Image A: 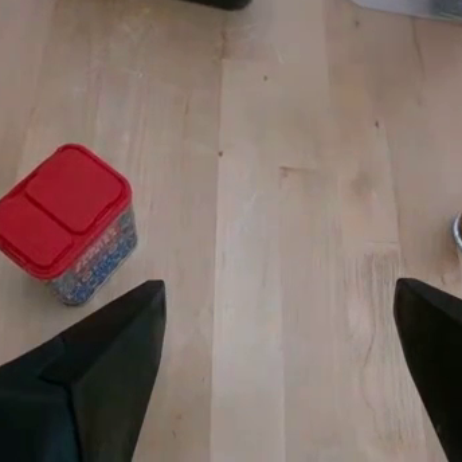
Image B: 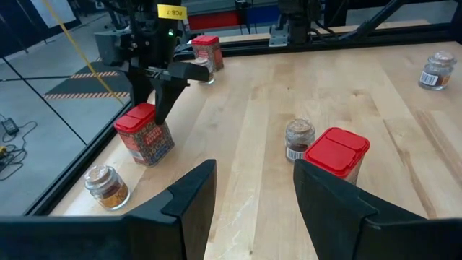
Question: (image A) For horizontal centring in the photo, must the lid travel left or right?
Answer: Right

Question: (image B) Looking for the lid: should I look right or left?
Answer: Right

